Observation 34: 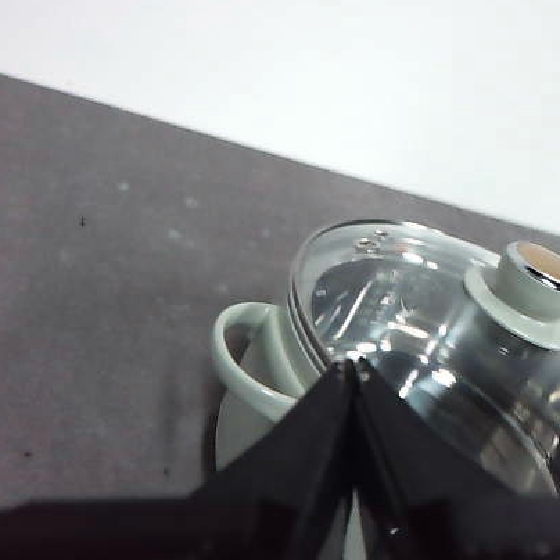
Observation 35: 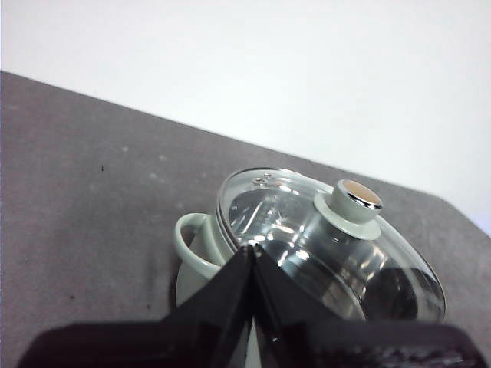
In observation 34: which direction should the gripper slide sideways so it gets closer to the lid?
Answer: Right
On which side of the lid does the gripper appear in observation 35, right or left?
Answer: Left
